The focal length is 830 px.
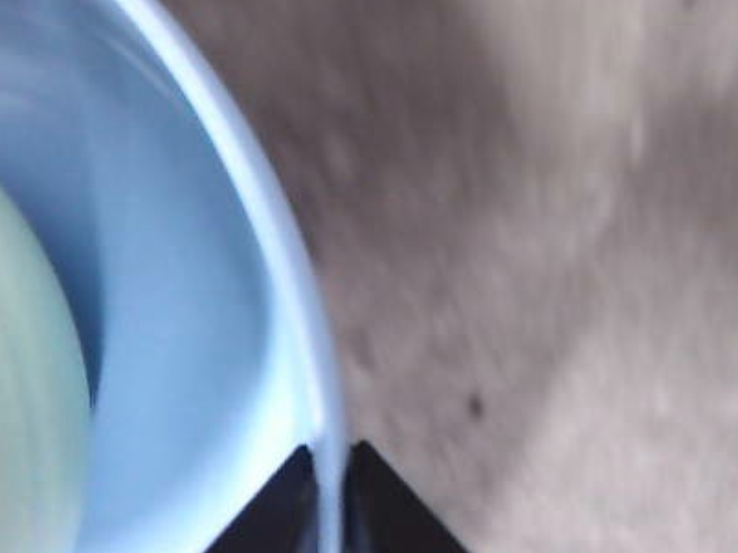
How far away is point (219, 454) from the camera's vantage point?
148 millimetres

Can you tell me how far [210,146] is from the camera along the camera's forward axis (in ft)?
0.44

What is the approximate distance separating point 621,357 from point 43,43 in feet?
0.39

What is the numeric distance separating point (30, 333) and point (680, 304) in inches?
4.17

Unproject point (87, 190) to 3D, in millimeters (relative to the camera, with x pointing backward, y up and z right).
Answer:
(-153, 16, -53)

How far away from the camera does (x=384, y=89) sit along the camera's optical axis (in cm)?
15.1

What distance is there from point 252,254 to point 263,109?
0.121 feet

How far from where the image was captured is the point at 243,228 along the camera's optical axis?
0.14 metres

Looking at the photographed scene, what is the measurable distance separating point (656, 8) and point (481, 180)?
0.127 feet

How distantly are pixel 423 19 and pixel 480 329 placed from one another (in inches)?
2.23

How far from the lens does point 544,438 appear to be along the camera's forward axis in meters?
0.15

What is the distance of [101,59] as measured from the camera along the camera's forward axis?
0.471ft

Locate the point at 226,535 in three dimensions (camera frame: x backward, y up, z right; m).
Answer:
(-0.093, -0.029, -0.016)

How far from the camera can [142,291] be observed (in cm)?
15.1

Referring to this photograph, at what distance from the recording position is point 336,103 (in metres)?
0.15

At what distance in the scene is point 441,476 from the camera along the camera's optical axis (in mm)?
162

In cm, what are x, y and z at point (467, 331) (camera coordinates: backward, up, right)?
(-15.5, -1.0, 1.8)

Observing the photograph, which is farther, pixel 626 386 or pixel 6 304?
pixel 626 386

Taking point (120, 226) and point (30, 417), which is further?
point (120, 226)

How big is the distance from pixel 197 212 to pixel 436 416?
6.0cm

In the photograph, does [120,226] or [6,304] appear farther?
[120,226]
